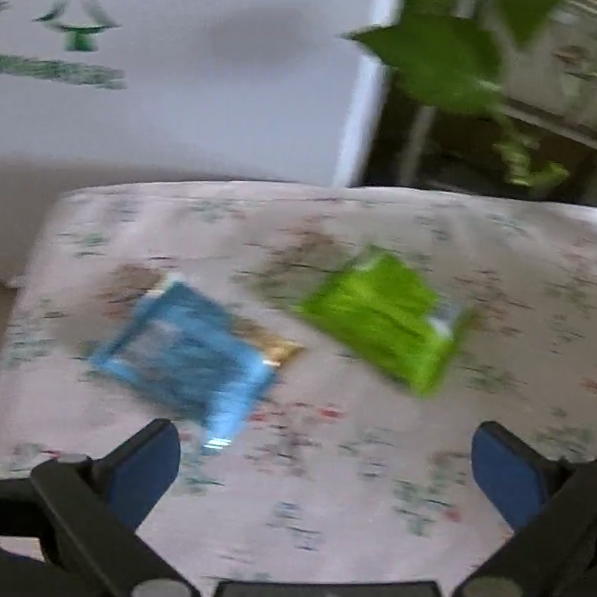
The real-world width of the green packet at (377, 304) is close to 7.6 cm.
Straight-line distance, the green packet at (377, 304) to the blue packet at (184, 353): 10.4 cm.
The camera depth at the blue packet at (184, 353) is 25.3 cm.
Looking through the camera, the green packet at (377, 304) is about 29.6 cm away.
